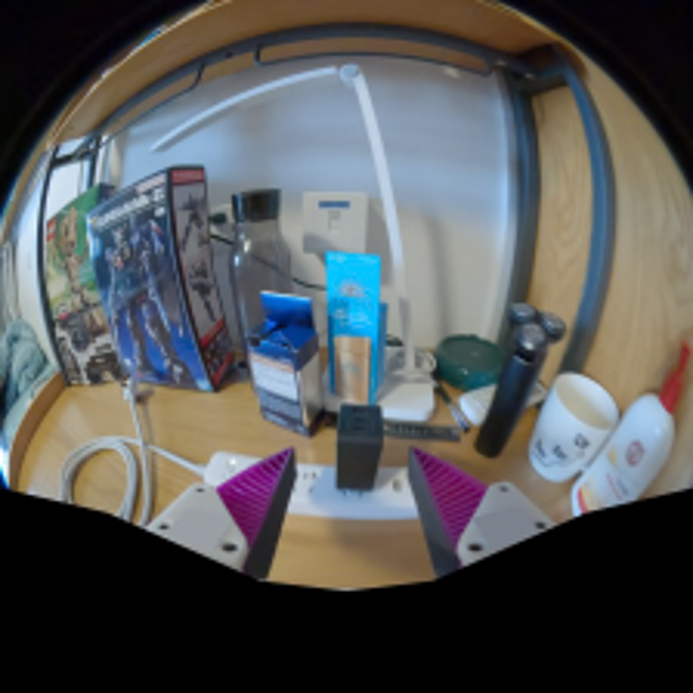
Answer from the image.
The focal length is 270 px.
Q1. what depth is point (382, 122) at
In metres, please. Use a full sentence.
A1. Measured from the camera, point (382, 122) is 0.303 metres away.

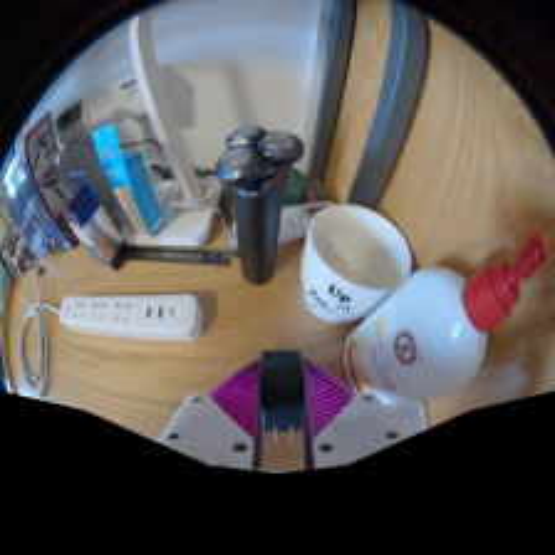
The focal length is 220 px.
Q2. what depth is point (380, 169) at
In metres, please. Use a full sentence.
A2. Measured from the camera, point (380, 169) is 0.172 metres away.

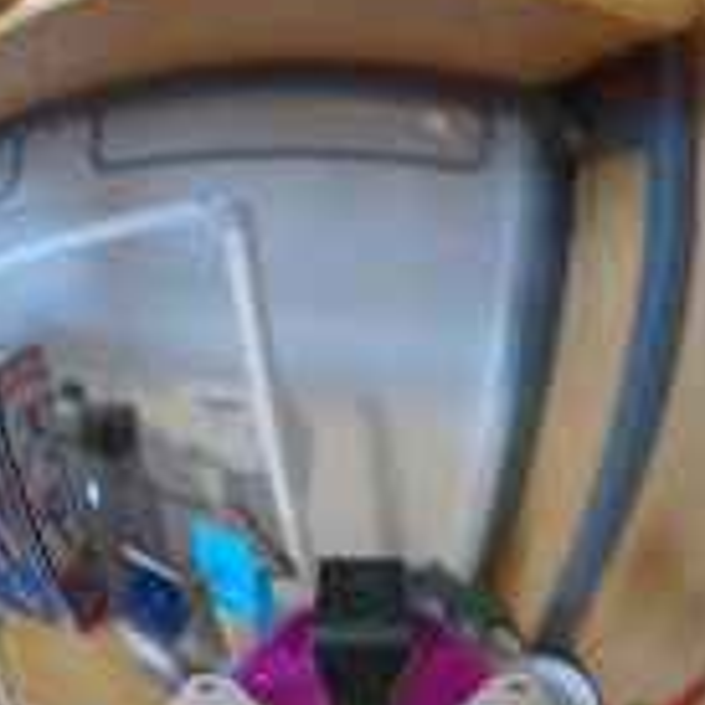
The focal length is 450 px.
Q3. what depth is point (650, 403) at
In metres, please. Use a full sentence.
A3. Measured from the camera, point (650, 403) is 0.239 metres away.

